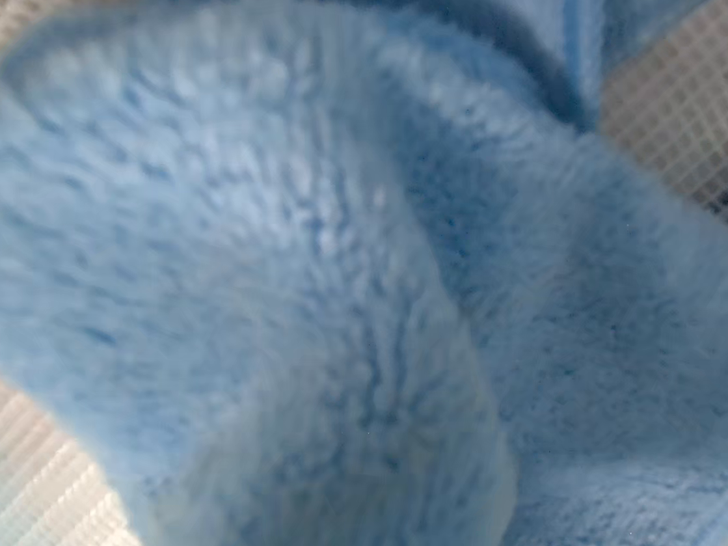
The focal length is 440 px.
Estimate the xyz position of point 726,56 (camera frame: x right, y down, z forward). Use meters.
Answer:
(0.064, -0.035, 0.069)

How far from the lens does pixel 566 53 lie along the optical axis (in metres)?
0.063

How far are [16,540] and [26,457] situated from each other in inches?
1.04

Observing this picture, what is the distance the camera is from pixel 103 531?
119 millimetres

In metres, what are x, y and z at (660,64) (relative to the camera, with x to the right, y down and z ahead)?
(0.052, -0.034, 0.071)

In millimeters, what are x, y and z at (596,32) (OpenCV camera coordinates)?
(35, -33, 61)

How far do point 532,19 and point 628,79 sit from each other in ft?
0.080

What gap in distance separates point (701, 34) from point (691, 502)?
8.6 cm

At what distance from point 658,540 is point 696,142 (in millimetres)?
78

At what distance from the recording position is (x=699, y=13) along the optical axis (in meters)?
0.068

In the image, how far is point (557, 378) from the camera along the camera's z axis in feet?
0.260

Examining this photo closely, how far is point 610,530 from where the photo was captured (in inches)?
3.39

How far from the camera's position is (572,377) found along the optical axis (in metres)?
0.079

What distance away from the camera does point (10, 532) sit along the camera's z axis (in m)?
0.121

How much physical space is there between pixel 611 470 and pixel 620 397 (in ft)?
0.053

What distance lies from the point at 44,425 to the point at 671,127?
144 mm

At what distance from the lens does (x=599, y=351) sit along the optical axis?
0.076 meters

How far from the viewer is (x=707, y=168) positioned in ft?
0.248
